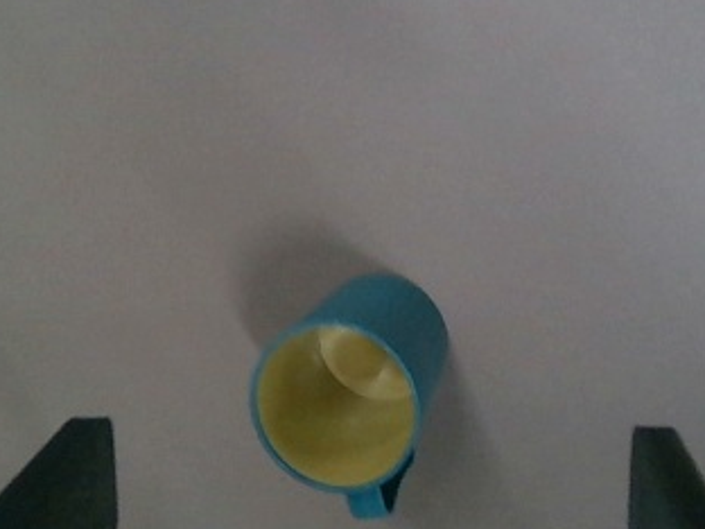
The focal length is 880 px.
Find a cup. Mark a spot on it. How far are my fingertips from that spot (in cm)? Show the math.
Where the fingertips would meet: pixel (374, 474), depth ≈ 16.4 cm
Cup: pixel (344, 383), depth ≈ 48.6 cm
Forward = object depth - fingertip depth = 48.6 - 16.4 = 32.2 cm
Right of the fingertips ≈ -3.7 cm
Down from the fingertips ≈ 7.1 cm
Total distance = √(forward² + right² + down²) = √(32.2² + (-3.7)² + 7.1²) = 33.2 cm
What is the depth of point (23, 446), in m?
0.543
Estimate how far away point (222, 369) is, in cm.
51.2
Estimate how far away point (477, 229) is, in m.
0.475
